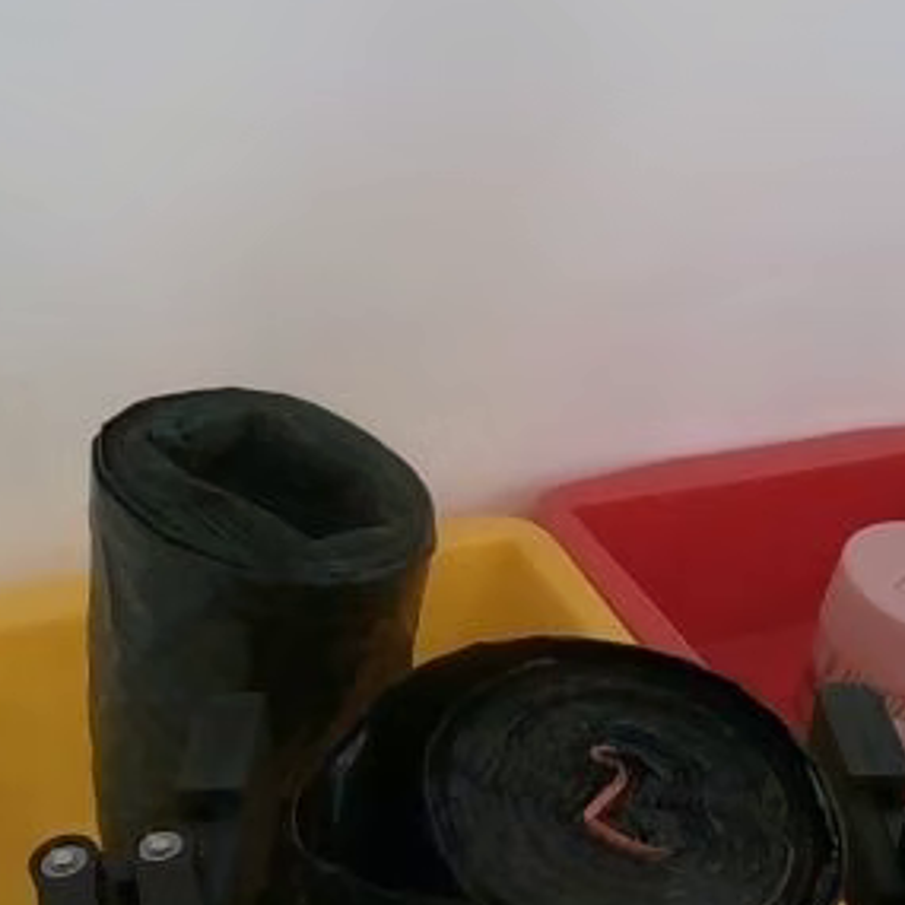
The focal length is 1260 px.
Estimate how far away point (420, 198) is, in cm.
29.9
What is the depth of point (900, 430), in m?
0.43
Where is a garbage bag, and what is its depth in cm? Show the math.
Position in the image: (554, 811)
Opposite edges: (297, 837), (826, 803)
Size in the image = sqrt((826 - 297)^2 + (837 - 803)^2) = 530 px
True size: about 6.4 cm
Depth = focal length * true size / size in the image = 1260 * 6.4 / 530 = 15.2 cm
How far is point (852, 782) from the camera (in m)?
0.16
